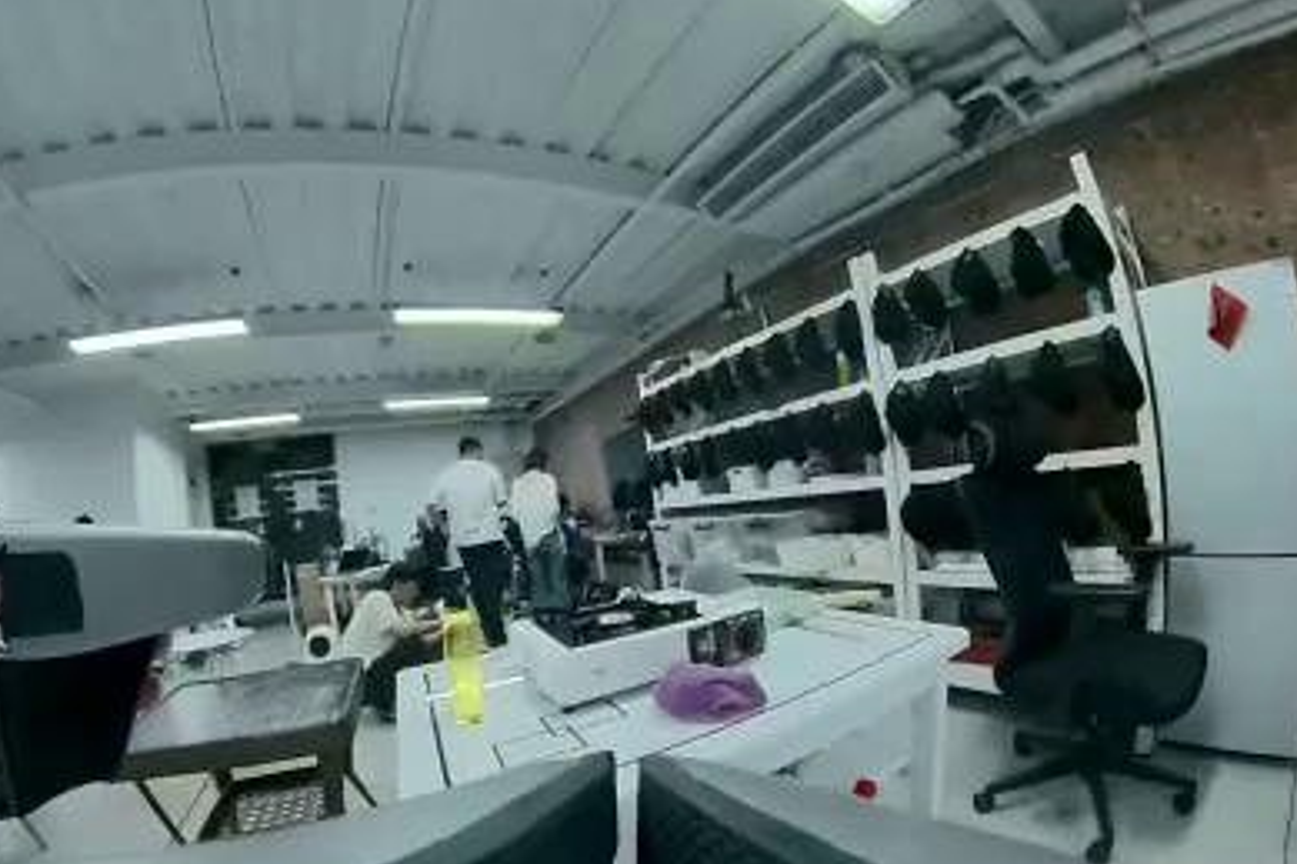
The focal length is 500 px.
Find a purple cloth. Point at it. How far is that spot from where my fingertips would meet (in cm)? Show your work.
Where the fingertips would meet: at (596, 744), depth ~ 10.7 cm
Purple cloth: at (695, 692), depth ~ 56.3 cm
Ahead = object depth - fingertip depth = 56.3 - 10.7 = 45.6 cm
Right of the fingertips ~ 8.6 cm
Down from the fingertips ~ 16.2 cm
Straight-line distance = sqrt(ahead**2 + right**2 + down**2) = sqrt(45.6**2 + 8.6**2 + 16.2**2) = 49.2 cm
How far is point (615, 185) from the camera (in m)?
2.50
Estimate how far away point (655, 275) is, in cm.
406.7
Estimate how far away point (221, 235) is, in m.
2.31
